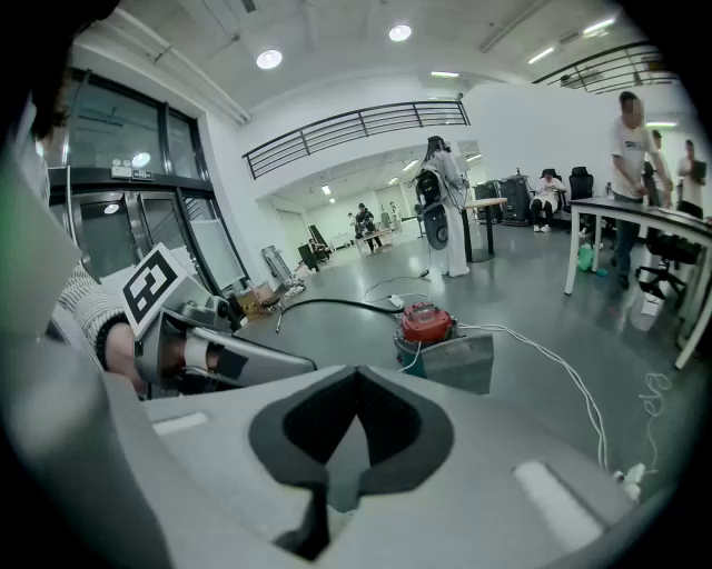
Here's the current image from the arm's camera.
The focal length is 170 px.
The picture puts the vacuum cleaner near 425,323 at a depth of 0.67 m.
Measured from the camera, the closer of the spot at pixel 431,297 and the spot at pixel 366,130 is the spot at pixel 431,297.
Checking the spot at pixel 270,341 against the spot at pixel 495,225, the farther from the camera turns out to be the spot at pixel 495,225.
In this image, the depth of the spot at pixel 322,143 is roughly 3.36 m.
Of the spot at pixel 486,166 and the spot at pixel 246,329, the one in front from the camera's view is the spot at pixel 246,329.
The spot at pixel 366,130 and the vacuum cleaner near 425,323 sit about 4.74 m from each other.
